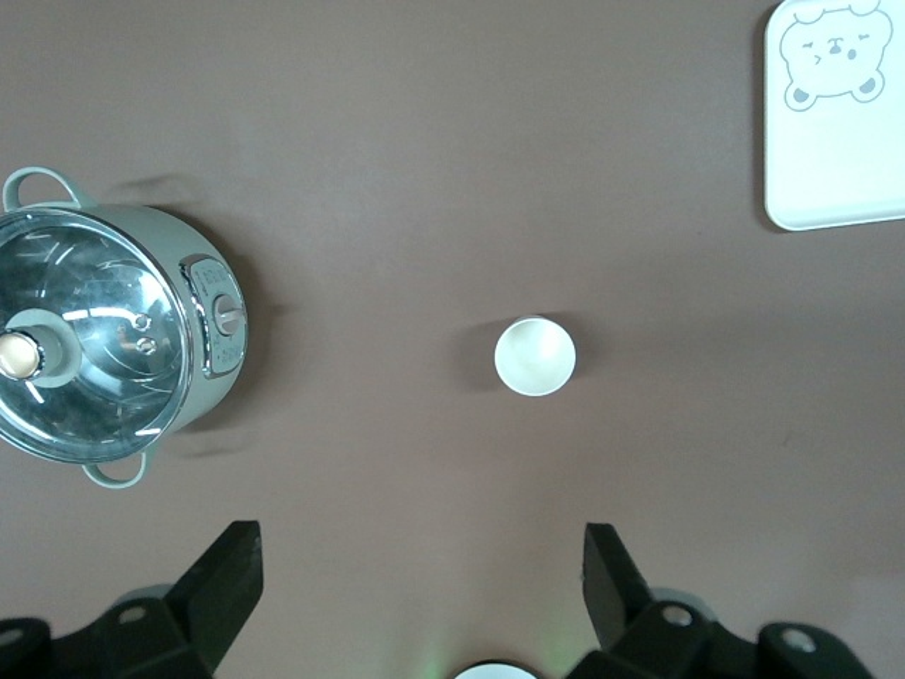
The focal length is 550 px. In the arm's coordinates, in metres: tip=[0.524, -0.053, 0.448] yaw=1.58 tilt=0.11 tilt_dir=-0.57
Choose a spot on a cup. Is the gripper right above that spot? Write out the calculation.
Cup: pixel (535, 352)
Spot straight below the gripper: (473, 326)
Gap right in the picture ≈ 0.063 m
Gap up in the picture ≈ -0.018 m
Picture right, in the arm's axes = (cos(yaw), sin(yaw)) = (cos(1.58), sin(1.58)) = (-0.009, 1.000)
Picture up, in the arm's axes = (-sin(yaw), cos(yaw)) = (-1.000, -0.009)
Move = gap right × picture right + gap up × picture up = 0.063 × (-0.009, 1.000) + (-0.018) × (-1.000, -0.009) = (0.017, 0.063) m
Goal = tip + move = (0.524, -0.053) + (0.017, 0.063) = (0.541, 0.010) m
Distance to move = √(0.017² + 0.063²) = 0.065 m
Lined up (within 0.02 m)? 0.065 ≥ 0.02, so no
